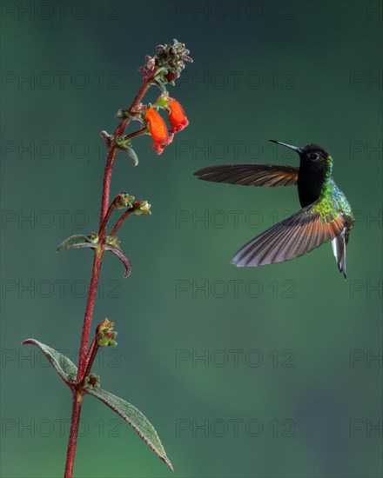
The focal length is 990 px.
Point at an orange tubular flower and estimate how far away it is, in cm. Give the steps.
Location: (157, 130)
Edges: (151, 108), (163, 149)
Apparent size = √((163 - 151)² + (149 - 108)²) = 43 px
Physical size ≈ 2.4 cm
Depth = focal length × physical size / apparent size = 990 × 2.4 / 43 = 55.3 cm
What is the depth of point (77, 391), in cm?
52.9
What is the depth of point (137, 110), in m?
0.534
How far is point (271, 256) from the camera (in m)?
0.604
